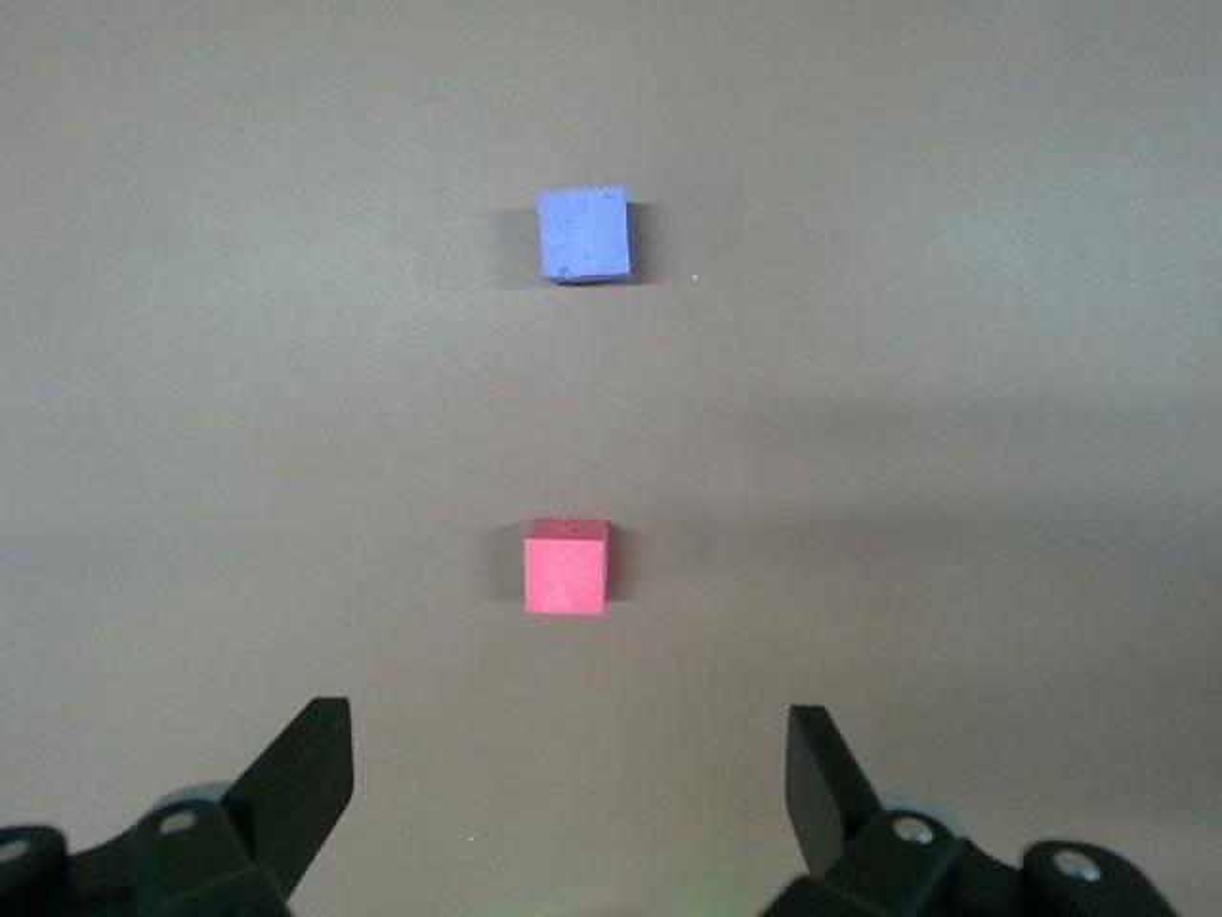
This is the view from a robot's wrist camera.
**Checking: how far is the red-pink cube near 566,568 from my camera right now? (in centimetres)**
56.0 centimetres

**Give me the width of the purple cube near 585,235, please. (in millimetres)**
64 millimetres

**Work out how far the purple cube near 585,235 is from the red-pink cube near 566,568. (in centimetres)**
24.2 centimetres

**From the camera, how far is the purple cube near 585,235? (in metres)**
0.514 metres

